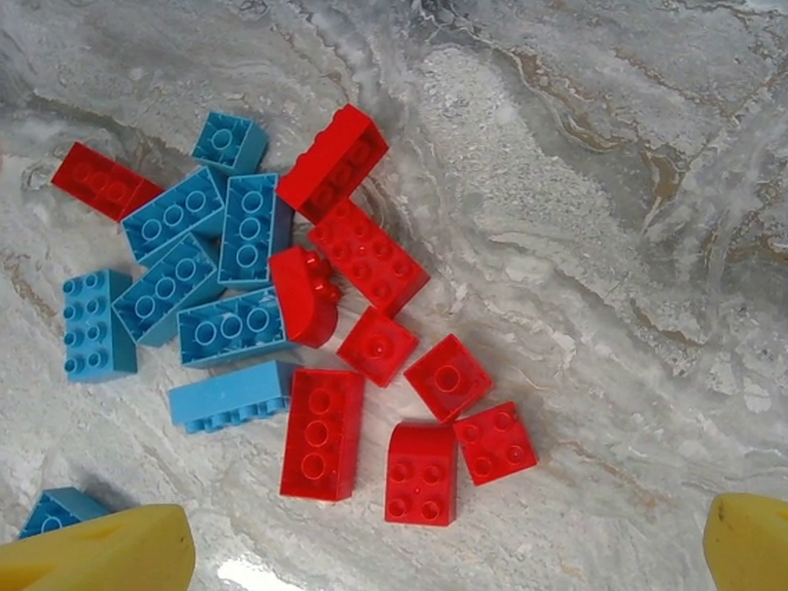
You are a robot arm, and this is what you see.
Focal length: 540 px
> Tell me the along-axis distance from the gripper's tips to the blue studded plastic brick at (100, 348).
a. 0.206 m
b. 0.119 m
a.
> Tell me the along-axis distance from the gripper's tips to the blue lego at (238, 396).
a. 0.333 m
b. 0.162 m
b.
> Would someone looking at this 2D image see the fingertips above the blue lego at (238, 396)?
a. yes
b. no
b.
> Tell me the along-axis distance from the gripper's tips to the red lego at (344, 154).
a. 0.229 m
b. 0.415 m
a.
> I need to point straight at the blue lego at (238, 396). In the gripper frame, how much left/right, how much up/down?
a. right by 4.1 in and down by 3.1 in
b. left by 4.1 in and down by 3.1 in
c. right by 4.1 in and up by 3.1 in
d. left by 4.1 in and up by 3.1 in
b.
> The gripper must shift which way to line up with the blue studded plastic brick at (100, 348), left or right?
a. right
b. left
b.
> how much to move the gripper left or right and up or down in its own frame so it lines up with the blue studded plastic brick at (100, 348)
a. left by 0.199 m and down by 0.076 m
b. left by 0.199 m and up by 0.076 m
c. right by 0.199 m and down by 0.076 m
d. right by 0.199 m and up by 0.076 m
a.
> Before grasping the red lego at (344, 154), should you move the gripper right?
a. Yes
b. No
b.
